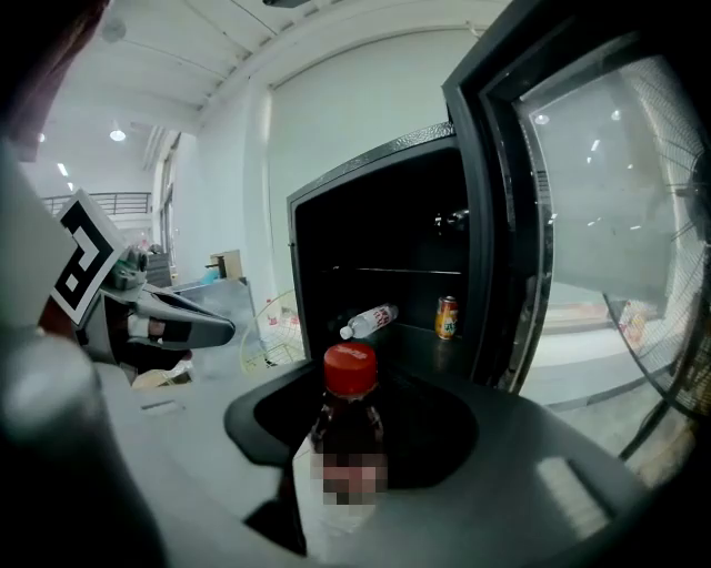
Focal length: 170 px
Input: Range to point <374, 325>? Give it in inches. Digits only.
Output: 17.8
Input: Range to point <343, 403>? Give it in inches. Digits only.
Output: 3.2
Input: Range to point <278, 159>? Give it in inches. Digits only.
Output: 42.5
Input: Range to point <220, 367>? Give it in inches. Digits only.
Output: 33.7
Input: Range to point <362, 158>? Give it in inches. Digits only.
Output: 7.8
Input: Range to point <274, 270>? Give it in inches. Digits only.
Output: 50.9
